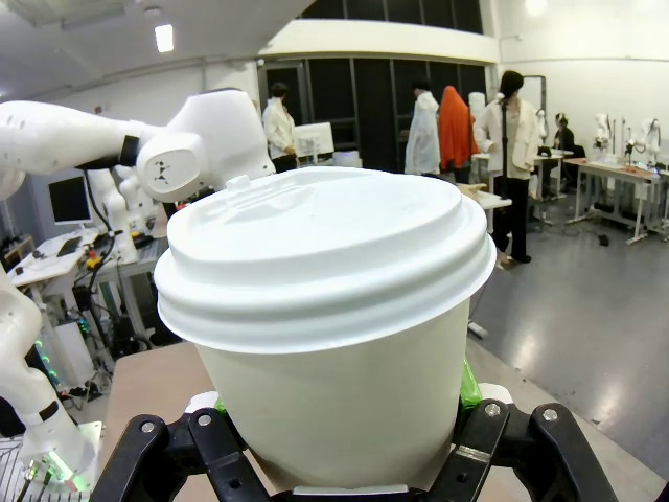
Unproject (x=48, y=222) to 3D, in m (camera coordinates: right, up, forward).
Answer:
(-4.441, 0.576, 4.731)

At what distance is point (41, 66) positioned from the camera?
9.901 feet

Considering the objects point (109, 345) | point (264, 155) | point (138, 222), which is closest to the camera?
point (264, 155)

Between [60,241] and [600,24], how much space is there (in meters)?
7.48

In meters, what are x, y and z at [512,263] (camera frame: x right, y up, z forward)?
(1.655, -0.034, 3.293)

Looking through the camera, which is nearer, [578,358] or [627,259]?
[578,358]

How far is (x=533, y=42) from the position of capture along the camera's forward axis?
18.038ft

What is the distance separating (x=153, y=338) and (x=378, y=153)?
5.66 meters

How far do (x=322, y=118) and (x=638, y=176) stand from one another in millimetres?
4987

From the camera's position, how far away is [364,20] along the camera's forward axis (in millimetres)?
5704

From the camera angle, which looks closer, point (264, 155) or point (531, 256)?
point (264, 155)

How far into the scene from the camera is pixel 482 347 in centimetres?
217.0

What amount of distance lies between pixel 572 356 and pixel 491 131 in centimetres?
186.4

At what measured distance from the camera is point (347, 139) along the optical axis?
6623 mm

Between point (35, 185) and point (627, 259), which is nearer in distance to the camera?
point (627, 259)

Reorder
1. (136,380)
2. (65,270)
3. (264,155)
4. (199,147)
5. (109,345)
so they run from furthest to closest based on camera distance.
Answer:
(109,345) → (65,270) → (136,380) → (264,155) → (199,147)

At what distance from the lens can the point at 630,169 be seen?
339.3 centimetres

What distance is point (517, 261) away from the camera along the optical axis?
332.1cm

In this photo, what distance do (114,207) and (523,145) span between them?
2885 millimetres

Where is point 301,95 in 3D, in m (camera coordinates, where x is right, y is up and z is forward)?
(-0.566, 2.798, 6.119)

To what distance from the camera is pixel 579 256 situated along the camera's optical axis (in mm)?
3264

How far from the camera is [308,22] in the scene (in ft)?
17.93

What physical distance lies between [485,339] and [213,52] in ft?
17.52
